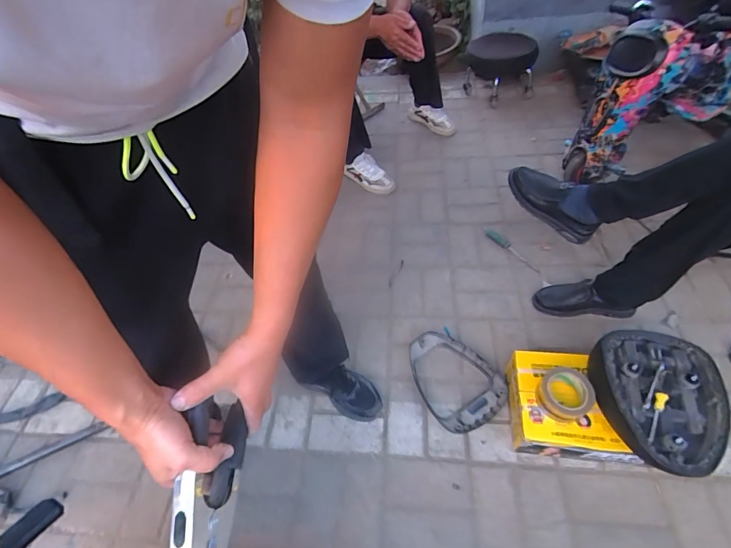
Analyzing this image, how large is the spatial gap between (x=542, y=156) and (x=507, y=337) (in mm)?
824

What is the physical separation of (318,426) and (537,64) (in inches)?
70.29

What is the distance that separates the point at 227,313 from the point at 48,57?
104.1 centimetres

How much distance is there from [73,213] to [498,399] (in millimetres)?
895

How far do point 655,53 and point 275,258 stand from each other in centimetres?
129.0

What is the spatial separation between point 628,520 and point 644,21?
1333 mm

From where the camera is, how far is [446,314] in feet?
3.684

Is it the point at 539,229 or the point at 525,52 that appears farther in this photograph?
the point at 525,52

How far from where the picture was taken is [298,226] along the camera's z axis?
1.238 ft

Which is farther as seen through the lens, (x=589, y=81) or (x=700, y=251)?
(x=589, y=81)

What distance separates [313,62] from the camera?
0.957ft

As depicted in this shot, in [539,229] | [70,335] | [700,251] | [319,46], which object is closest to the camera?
[319,46]

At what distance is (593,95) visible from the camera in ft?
4.047

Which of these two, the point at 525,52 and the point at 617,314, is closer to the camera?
the point at 617,314

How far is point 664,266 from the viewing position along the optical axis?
36.15 inches

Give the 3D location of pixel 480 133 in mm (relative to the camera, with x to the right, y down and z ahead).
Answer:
(505, -616, 1663)

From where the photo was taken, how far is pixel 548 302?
1079mm

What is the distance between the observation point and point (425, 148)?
1634 mm

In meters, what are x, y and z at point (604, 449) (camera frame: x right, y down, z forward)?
(0.478, 0.351, 0.764)

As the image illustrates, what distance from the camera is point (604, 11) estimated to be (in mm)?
1731

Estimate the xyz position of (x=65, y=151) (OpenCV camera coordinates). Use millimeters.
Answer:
(-321, -132, 407)

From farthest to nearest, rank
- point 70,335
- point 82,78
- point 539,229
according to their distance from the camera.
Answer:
point 539,229
point 70,335
point 82,78

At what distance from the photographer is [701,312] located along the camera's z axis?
1.024 m
